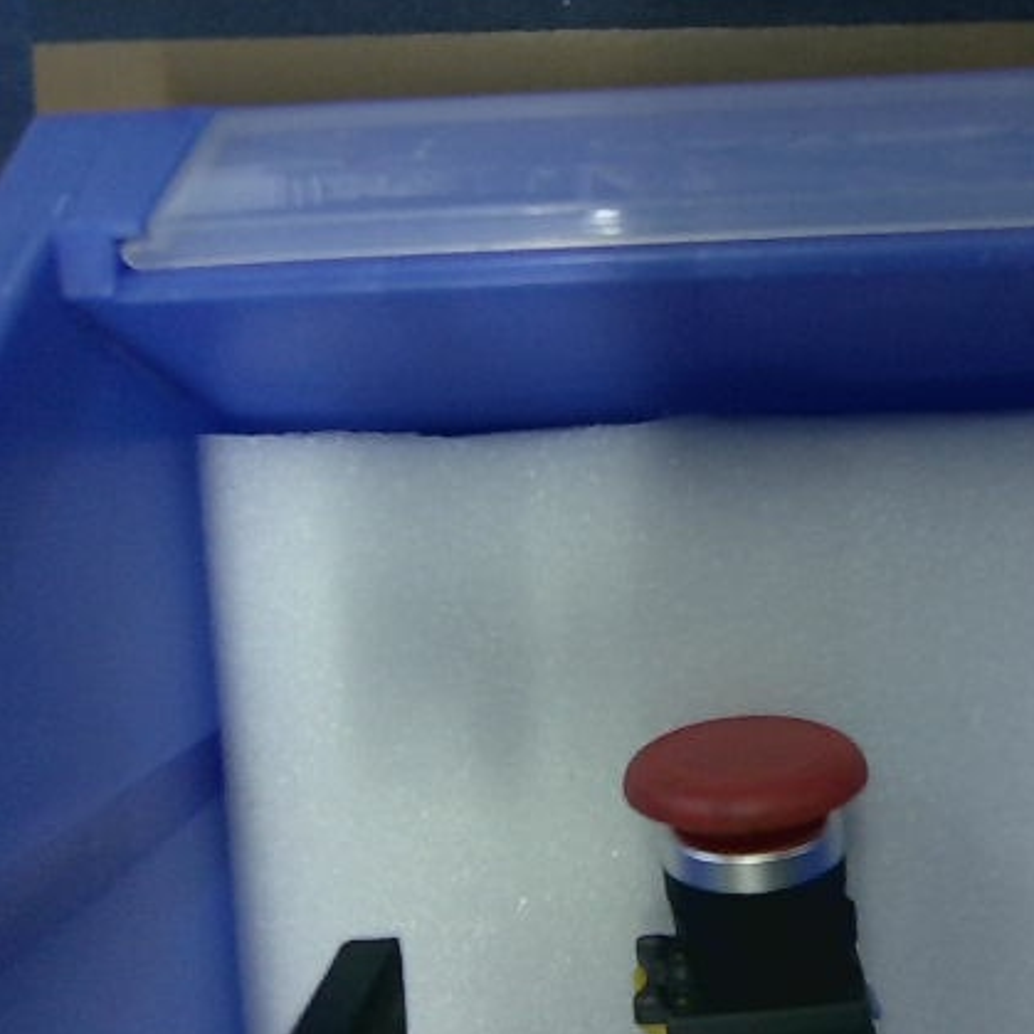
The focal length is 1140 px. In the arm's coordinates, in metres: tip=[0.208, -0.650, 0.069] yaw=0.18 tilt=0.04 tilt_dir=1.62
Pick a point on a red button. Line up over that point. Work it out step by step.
Red button: pixel (744, 785)
Where the gripper would land: (757, 924)
Offset right in the image ≈ -0.002 m
Offset up in the image ≈ 0.023 m
Image right, in the arm's axes = (cos(yaw), sin(yaw)) = (cos(0.18), sin(0.18)) = (0.984, 0.179)
Image up, in the arm's axes = (-sin(yaw), cos(yaw)) = (-0.179, 0.984)
Move = offset right × image right + offset up × image up = -0.002 × (0.984, 0.179) + 0.023 × (-0.179, 0.984) = (-0.006, 0.022) m
Target = tip + move = (0.208, -0.650) + (-0.006, 0.022) = (0.202, -0.628) m
Distance to move = √((-0.006)² + 0.022²) = 0.023 m
Already lined up (within 0.02 m)? 0.023 ≥ 0.02, so no
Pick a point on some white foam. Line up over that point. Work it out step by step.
White foam: pixel (462, 620)
Where the gripper would land: (757, 924)
Offset right in the image ≈ -0.049 m
Offset up in the image ≈ 0.043 m
Image right, in the arm's axes = (cos(yaw), sin(yaw)) = (cos(0.18), sin(0.18)) = (0.984, 0.179)
Image up, in the arm's axes = (-sin(yaw), cos(yaw)) = (-0.179, 0.984)
Move = offset right × image right + offset up × image up = -0.049 × (0.984, 0.179) + 0.043 × (-0.179, 0.984) = (-0.056, 0.034) m
Target = tip + move = (0.208, -0.650) + (-0.056, 0.034) = (0.152, -0.616) m
Distance to move = √((-0.056)² + 0.034²) = 0.066 m
Already lined up (within 0.02 m)? 0.066 ≥ 0.02, so no
